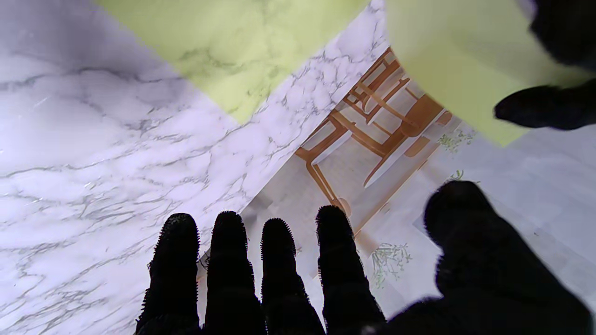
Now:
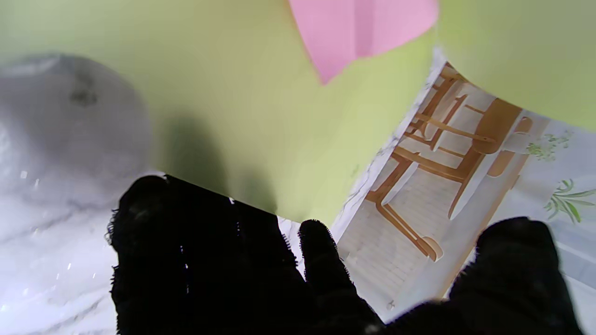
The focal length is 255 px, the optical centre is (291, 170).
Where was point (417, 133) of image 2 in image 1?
[358, 104]
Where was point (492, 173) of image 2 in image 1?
[408, 154]
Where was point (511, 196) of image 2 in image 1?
[416, 176]
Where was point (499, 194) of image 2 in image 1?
[408, 172]
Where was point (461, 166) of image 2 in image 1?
[386, 143]
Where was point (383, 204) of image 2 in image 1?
[313, 164]
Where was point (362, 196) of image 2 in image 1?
[291, 150]
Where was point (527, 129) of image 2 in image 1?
[445, 122]
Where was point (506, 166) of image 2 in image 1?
[420, 150]
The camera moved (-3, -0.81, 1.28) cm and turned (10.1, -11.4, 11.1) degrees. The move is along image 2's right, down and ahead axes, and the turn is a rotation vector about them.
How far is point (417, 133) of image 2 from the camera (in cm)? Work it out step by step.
In image 1: (358, 104)
Lens distortion: small
With the camera's turn undone = (358, 104) rotated by (-10.1, 11.4, -11.1) degrees = (402, 130)
Disparity in x = 402 - 417 = -15 px
Pixels from centre = 402 - 291 = 111 px
Depth = (focal length · move right - pixels from centre · move ahead) / disparity = (255 · (-3) - 111 · 1.28) / (-15) = (-765 - 142.08) / (-15) = -907.08 / (-15) = 60.5 cm
